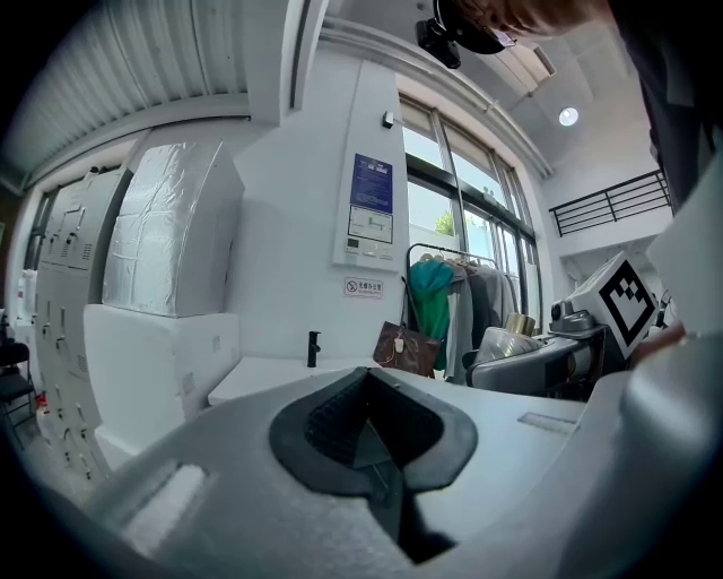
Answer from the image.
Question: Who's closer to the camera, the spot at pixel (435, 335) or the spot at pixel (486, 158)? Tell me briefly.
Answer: The closer one is the spot at pixel (435, 335).

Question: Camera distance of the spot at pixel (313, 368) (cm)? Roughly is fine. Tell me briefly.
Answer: It's roughly 76 cm from the lens.

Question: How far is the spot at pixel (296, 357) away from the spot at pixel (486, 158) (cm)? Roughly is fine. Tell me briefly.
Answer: It comes to 435 cm.

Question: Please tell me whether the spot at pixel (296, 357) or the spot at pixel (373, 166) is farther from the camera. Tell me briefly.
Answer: The spot at pixel (373, 166) is the farther one.

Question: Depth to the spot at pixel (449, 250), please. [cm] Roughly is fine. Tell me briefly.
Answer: I'd estimate 120 cm.

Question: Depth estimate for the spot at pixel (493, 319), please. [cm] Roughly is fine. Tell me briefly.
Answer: Somewhere near 102 cm.

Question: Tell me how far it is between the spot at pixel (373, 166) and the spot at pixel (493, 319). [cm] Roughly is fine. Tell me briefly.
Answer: It's about 138 cm.

